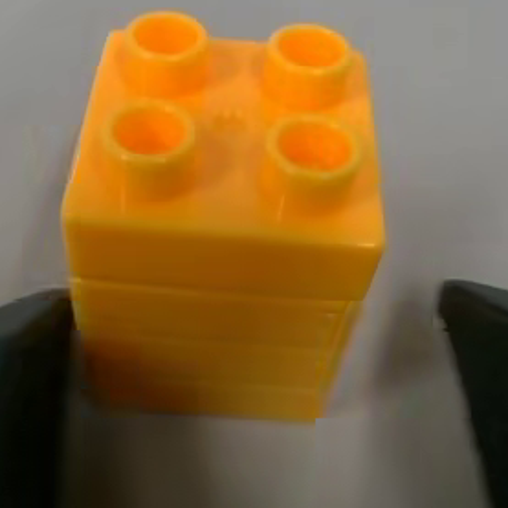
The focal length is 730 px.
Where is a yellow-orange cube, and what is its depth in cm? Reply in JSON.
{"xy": [228, 226], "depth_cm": 7.4}
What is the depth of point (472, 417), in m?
0.09
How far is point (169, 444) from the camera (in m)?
0.10
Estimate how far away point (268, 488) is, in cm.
9.4
